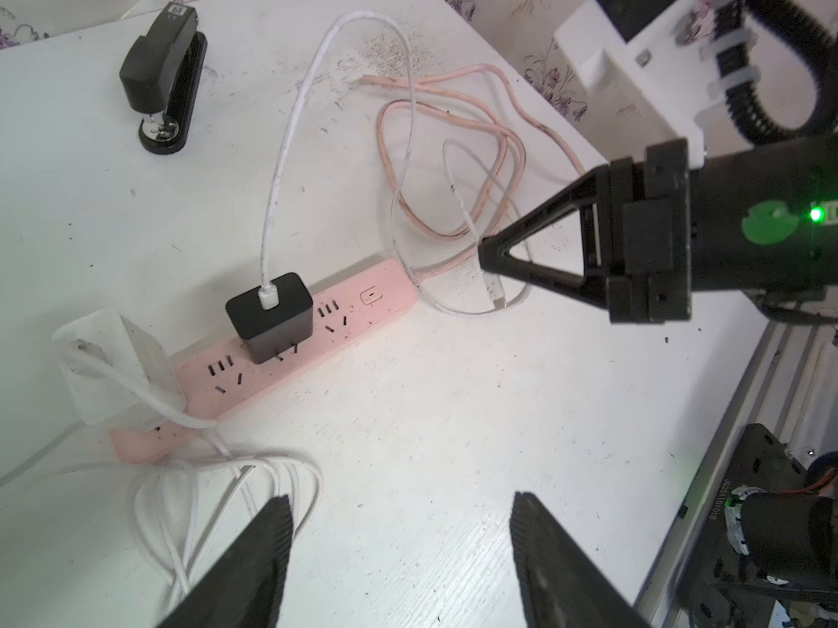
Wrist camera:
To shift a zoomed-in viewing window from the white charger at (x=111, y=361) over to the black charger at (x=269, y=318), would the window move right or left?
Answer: right
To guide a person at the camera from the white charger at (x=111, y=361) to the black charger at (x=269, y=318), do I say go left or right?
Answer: right
